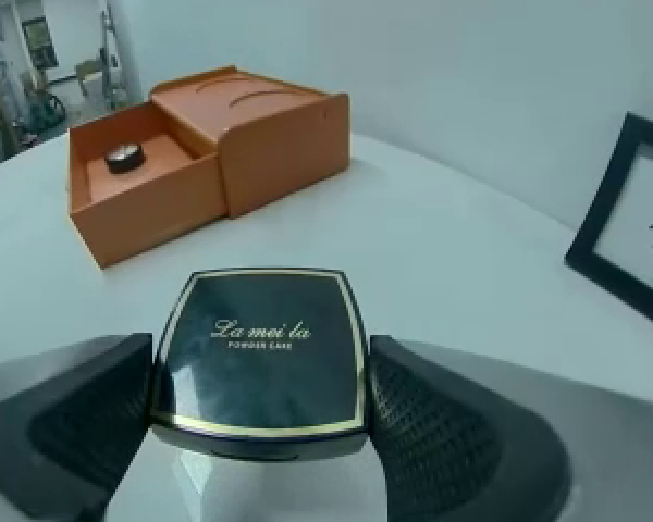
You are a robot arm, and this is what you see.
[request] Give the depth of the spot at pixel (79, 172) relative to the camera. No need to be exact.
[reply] I'd estimate 275 millimeters.
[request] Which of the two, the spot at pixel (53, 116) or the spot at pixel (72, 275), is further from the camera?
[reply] The spot at pixel (53, 116) sits farther back.
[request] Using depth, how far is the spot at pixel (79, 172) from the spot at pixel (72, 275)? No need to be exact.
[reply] Looks like 132 millimeters.
